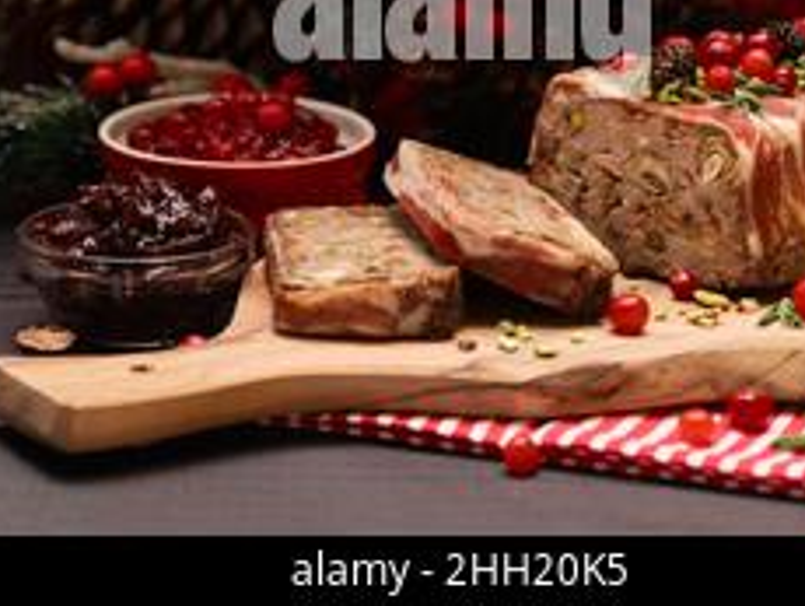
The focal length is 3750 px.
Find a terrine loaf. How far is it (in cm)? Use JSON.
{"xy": [782, 173], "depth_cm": 135.9}
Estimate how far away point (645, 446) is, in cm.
126.4
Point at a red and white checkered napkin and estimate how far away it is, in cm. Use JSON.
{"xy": [691, 464], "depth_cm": 125.1}
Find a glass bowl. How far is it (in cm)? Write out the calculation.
Location: (138, 288)
Edge pixels: (22, 274), (236, 288)
Apparent size = sqrt((236 - 22)**2 + (288 - 274)**2) = 214 px
Physical size ~ 7.6 cm
Depth = focal length * physical size / apparent size = 3750 * 7.6 / 214 = 133.2 cm
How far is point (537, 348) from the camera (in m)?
1.307
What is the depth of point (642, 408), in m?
1.299
